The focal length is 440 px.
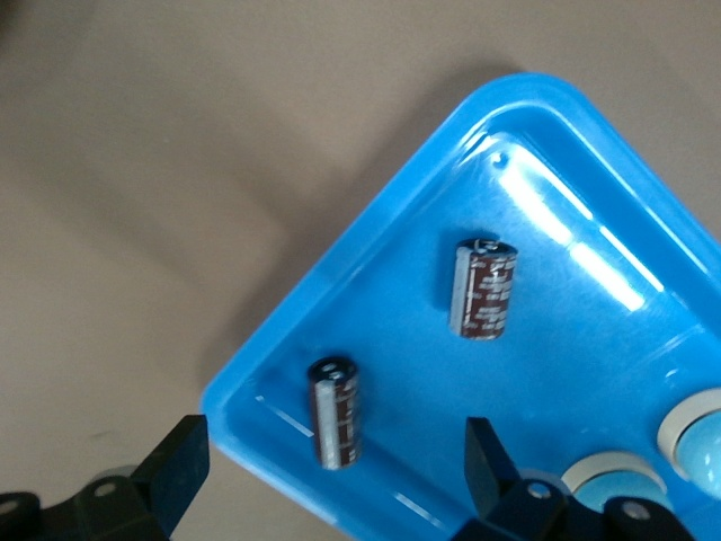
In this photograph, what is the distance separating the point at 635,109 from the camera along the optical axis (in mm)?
209

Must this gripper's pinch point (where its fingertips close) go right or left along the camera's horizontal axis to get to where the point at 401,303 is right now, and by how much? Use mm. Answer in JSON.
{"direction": "right", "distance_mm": 32}

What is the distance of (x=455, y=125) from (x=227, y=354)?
18.7 cm

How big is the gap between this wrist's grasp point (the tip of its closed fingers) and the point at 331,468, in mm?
106

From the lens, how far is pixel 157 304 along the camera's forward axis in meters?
0.259

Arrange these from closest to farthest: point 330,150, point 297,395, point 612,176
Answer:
point 612,176 → point 330,150 → point 297,395

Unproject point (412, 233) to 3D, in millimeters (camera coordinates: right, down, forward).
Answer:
(26, -22, 232)

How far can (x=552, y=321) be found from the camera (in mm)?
248

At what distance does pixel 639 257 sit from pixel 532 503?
180 millimetres

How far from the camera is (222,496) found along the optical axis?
12.34 inches

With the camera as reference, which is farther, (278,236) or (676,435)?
(676,435)

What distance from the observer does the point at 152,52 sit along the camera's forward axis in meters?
0.208

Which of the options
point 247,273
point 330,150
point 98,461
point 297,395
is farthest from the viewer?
point 98,461

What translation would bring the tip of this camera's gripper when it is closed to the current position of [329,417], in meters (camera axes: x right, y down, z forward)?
(-0.009, 0.017, 0.079)

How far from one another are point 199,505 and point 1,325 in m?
0.180

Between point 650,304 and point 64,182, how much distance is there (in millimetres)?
328

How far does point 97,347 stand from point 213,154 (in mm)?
147

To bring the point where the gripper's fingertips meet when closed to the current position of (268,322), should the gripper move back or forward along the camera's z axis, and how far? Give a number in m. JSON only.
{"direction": "forward", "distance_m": 0.059}

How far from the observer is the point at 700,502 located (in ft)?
0.953

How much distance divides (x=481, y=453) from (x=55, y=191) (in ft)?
0.819

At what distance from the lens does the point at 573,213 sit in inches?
8.84

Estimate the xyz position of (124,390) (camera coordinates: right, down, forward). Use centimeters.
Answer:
(-15.6, 7.5, 28.3)

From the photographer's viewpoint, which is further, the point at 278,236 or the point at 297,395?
the point at 297,395

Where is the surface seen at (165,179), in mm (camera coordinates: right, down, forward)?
(-106, -51, 231)

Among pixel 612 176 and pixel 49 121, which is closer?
pixel 612 176

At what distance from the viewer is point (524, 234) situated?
230 millimetres

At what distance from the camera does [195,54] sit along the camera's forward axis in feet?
0.683
